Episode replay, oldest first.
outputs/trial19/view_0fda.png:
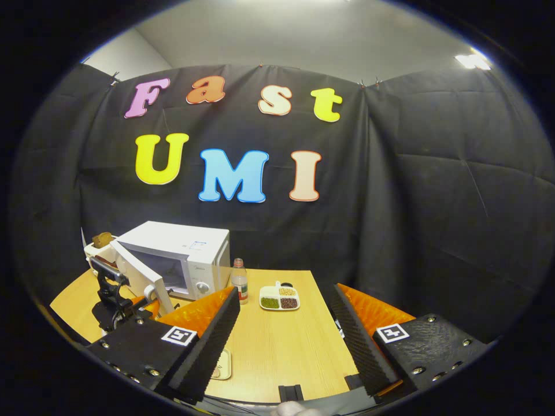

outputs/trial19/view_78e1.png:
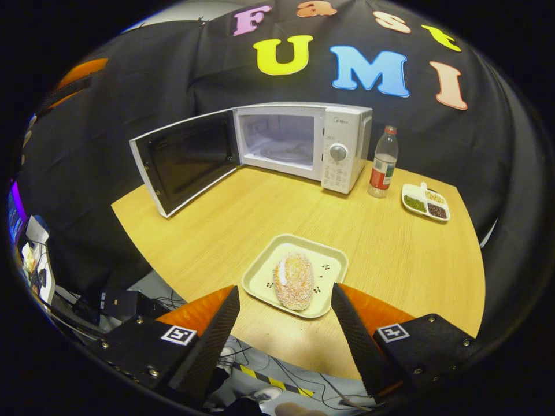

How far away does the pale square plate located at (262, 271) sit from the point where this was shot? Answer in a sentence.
The depth of the pale square plate located at (262, 271) is 29.2 cm.

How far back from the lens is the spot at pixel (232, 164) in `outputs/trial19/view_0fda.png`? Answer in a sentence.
The photo places the spot at pixel (232, 164) in `outputs/trial19/view_0fda.png` at a depth of 90.7 cm.

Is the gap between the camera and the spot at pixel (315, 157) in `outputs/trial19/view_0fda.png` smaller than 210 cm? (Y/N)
Y

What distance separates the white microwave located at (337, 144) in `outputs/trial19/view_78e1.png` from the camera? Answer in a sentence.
From the lens, the white microwave located at (337, 144) in `outputs/trial19/view_78e1.png` is about 38.2 cm away.

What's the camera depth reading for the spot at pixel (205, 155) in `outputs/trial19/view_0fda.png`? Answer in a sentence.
From the lens, the spot at pixel (205, 155) in `outputs/trial19/view_0fda.png` is about 87.5 cm away.

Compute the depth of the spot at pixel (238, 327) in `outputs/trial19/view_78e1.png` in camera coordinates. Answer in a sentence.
The spot at pixel (238, 327) in `outputs/trial19/view_78e1.png` is at a depth of 20.3 cm.

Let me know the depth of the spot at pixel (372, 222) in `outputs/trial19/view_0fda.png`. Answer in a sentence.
The photo places the spot at pixel (372, 222) in `outputs/trial19/view_0fda.png` at a depth of 80.3 cm.

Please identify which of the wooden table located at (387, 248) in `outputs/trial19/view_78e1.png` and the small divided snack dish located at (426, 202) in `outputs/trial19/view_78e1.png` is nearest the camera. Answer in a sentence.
Of the wooden table located at (387, 248) in `outputs/trial19/view_78e1.png` and the small divided snack dish located at (426, 202) in `outputs/trial19/view_78e1.png`, nearest the camera position is the wooden table.

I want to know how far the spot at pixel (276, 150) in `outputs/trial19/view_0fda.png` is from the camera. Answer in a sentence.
From where the picture was taken, the spot at pixel (276, 150) in `outputs/trial19/view_0fda.png` is about 93.2 cm away.

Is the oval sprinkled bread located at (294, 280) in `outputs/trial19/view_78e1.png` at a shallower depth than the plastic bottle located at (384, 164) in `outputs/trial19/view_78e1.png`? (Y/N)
Y

